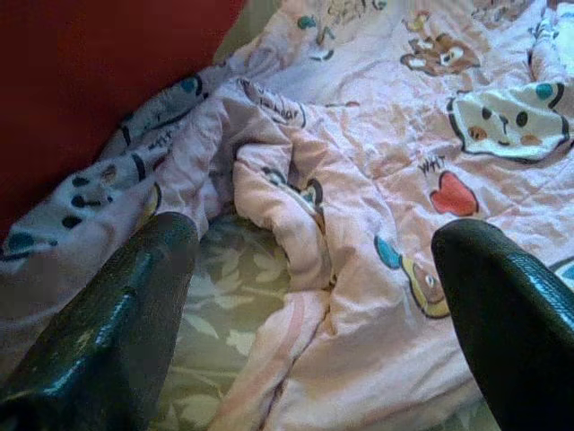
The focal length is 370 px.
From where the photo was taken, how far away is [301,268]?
37.9cm

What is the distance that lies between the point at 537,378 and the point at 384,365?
0.279m

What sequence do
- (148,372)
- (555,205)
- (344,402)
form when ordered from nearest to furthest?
(148,372) → (344,402) → (555,205)

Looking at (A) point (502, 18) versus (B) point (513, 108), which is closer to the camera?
(B) point (513, 108)

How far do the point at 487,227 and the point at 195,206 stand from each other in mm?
375

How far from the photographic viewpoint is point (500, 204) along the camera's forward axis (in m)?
0.481

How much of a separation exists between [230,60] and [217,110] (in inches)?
13.78

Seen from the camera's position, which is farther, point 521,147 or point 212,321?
point 521,147

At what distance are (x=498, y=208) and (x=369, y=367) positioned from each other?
0.994 ft

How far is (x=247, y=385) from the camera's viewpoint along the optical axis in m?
0.310

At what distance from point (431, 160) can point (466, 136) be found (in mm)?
90

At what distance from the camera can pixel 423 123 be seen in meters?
0.573

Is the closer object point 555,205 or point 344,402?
point 344,402

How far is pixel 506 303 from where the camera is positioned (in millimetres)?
69

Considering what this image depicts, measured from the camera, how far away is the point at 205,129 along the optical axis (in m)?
0.450

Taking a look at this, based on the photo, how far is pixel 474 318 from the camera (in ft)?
0.267

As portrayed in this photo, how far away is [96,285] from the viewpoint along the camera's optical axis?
6.6 centimetres

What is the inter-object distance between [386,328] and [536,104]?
1.627ft

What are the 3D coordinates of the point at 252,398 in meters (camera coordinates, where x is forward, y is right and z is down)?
(0.304, -0.027, 0.157)

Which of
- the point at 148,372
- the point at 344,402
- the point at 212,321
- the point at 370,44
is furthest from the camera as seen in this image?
the point at 370,44

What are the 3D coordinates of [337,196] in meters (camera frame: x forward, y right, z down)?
(0.432, 0.063, -0.021)

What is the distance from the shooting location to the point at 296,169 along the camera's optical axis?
1.613ft

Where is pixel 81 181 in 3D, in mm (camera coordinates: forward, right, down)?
(484, -274, -43)
